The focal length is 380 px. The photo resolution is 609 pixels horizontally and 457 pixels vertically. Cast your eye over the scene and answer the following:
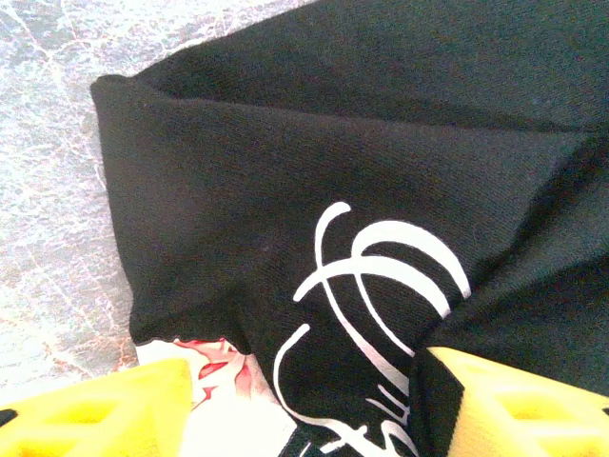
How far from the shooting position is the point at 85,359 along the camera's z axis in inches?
4.03

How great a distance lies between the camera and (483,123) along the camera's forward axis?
0.10 meters

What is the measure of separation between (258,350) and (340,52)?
3.09 inches

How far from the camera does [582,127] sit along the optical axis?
10.6 centimetres

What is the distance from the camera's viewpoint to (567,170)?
0.10 m

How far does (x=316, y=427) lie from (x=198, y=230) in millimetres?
61

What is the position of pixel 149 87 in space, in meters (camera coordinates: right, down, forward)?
(-0.037, -0.035, 0.091)

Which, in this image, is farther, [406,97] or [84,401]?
[406,97]

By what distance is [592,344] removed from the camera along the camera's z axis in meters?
0.09

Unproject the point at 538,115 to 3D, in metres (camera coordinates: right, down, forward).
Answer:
(0.067, -0.032, 0.105)

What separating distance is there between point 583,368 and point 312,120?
0.286 ft

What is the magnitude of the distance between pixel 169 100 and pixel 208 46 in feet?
0.07

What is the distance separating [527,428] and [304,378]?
2.05 inches

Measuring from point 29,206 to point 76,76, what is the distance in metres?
0.03

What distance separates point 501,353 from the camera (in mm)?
90

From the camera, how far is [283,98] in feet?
0.32

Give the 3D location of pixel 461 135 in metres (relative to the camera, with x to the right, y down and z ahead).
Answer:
(0.040, -0.023, 0.092)

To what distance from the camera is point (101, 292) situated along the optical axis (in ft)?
0.33

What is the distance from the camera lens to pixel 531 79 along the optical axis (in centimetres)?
10.3

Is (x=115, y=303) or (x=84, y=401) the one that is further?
(x=115, y=303)

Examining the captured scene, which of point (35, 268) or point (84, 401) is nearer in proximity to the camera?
point (84, 401)
